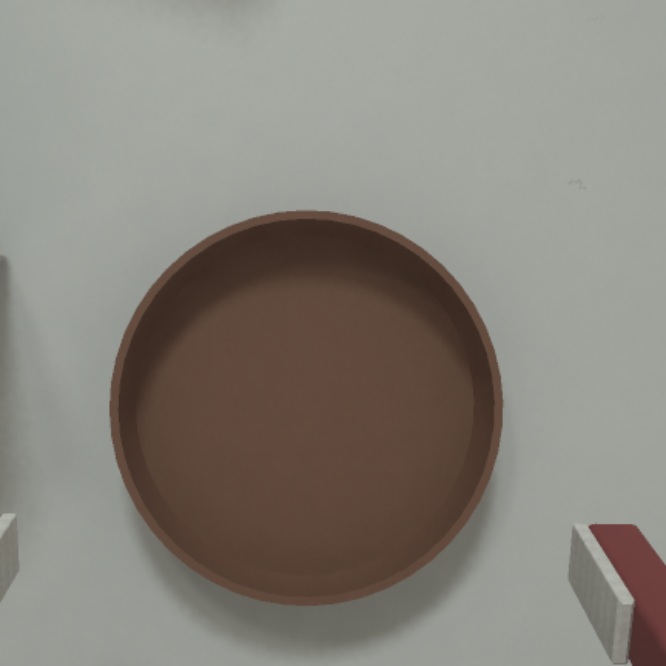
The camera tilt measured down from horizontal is 86°.
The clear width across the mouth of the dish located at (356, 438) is 6.7cm.
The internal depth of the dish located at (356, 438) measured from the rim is 1.1cm.
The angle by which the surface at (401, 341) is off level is 0°.
